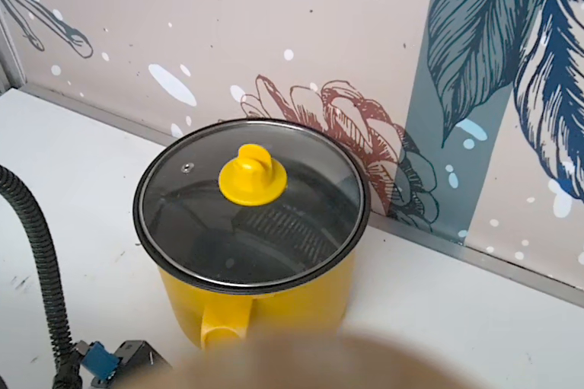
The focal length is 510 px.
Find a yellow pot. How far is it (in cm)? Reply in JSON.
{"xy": [254, 194], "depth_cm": 36.3}
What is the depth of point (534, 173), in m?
0.470
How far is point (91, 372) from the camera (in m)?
0.273
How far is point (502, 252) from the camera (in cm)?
53.8
